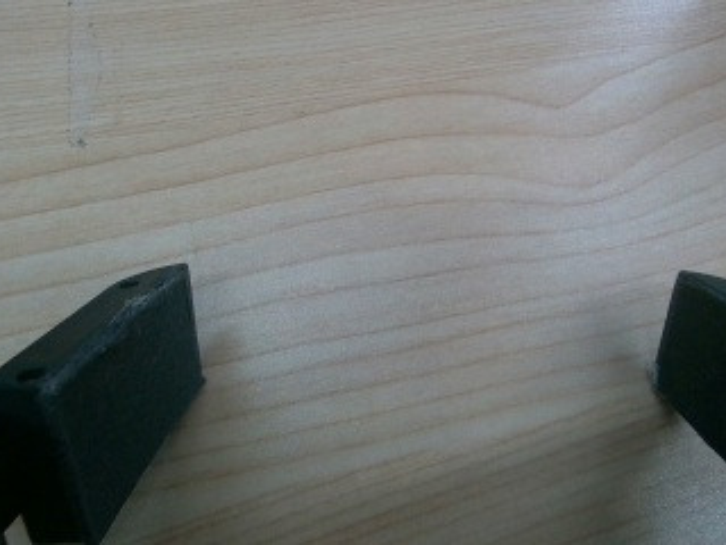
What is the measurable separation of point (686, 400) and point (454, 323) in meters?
0.043

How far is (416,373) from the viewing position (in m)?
0.098

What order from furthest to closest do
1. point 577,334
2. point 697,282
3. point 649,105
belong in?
point 649,105, point 577,334, point 697,282

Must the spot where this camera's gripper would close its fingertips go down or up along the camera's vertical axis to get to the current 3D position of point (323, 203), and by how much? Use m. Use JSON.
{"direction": "up", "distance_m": 0.024}

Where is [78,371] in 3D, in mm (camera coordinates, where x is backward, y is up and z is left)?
(-59, -12, 34)

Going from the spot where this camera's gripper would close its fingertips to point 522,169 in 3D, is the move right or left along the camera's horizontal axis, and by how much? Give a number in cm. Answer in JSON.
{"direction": "right", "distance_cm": 2.5}

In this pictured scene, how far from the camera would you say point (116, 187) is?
0.119 meters

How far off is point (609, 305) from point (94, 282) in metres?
0.111

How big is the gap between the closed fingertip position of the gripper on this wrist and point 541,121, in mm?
57

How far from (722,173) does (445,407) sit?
3.57 inches

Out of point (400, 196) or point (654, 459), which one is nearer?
point (654, 459)

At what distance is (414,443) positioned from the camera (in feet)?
0.304

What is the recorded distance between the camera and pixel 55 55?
13.6cm

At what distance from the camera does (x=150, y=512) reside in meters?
0.089

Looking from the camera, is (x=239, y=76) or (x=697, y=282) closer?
(x=697, y=282)

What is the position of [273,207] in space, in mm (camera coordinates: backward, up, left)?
(-115, 15, 21)

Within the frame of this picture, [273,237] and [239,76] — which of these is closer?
[273,237]

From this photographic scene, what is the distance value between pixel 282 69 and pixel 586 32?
8.7 centimetres

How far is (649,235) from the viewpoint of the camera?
110mm

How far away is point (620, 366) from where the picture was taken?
9.8 cm

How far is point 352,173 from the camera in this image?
0.119 meters

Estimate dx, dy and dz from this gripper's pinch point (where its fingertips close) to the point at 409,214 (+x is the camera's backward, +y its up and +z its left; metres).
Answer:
(-0.001, 0.021, 0.003)

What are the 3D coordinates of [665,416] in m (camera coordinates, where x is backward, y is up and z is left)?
(-0.094, -0.028, -0.059)

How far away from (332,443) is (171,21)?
12.4 centimetres

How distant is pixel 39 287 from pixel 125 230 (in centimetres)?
2.1

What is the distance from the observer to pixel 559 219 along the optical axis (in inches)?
4.43

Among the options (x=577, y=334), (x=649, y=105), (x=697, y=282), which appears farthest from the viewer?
(x=649, y=105)
